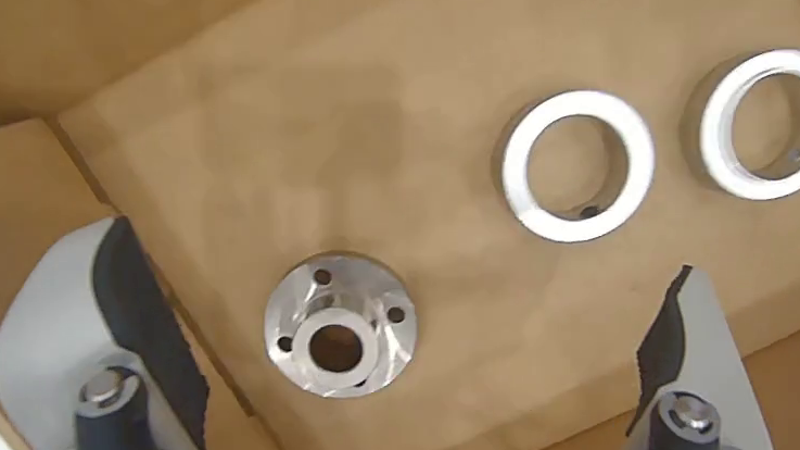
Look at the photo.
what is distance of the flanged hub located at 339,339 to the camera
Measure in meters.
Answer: Somewhere near 0.187 m.
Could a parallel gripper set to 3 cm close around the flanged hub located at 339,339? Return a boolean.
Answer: False
